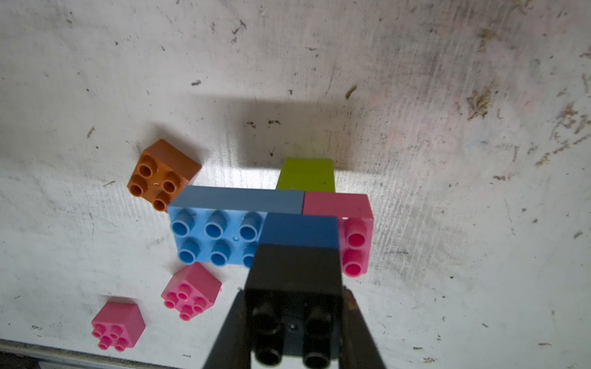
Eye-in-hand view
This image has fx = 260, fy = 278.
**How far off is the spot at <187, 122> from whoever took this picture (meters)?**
Around 0.159 meters.

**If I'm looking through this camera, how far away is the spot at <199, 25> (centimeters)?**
About 13.3 centimeters from the camera.

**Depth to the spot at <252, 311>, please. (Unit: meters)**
Maybe 0.086 meters.

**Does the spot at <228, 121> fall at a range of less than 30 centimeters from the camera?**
Yes

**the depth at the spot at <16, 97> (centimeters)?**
Roughly 15.8 centimeters from the viewpoint.

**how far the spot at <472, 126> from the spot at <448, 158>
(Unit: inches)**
Straight line: 0.8 inches.

